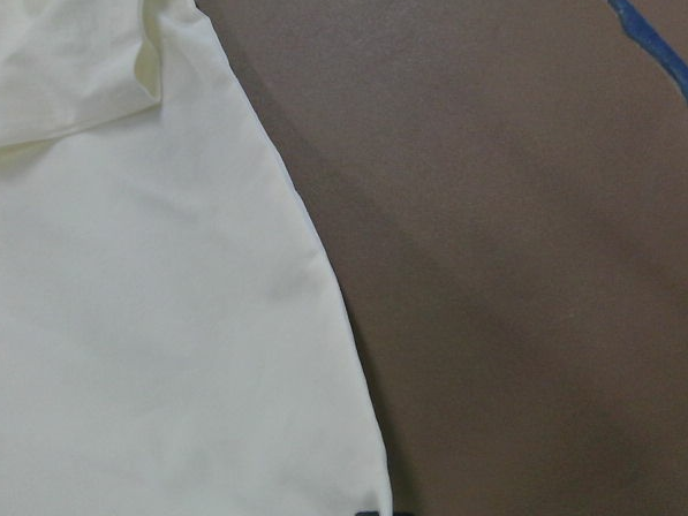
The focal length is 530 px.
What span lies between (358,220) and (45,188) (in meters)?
0.17

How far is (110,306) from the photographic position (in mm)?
255

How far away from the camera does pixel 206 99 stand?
262 millimetres

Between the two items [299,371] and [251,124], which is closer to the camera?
[299,371]

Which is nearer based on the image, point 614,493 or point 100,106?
point 614,493

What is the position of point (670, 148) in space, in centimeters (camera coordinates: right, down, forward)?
(12.9, -4.4, 21.1)

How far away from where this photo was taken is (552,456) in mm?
202

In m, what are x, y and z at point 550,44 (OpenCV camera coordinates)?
(0.089, -0.092, 0.230)

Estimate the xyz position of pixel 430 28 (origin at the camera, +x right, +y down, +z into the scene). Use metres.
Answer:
(0.040, -0.105, 0.244)

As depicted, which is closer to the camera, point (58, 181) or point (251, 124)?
point (251, 124)

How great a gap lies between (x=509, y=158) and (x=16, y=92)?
25.5 centimetres

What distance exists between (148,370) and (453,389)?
0.14 meters

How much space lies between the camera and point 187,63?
268 mm

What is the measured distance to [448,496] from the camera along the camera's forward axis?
0.21m

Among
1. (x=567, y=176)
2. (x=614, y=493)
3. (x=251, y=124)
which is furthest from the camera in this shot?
(x=251, y=124)

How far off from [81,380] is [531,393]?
20.2 cm

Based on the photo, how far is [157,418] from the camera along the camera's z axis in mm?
239

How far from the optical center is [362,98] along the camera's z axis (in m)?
0.25

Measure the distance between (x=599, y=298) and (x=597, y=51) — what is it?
105 millimetres

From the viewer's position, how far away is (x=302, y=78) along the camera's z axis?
25.5 cm

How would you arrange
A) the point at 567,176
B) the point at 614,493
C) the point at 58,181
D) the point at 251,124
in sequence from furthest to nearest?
1. the point at 58,181
2. the point at 251,124
3. the point at 567,176
4. the point at 614,493

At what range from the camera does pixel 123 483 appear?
237mm
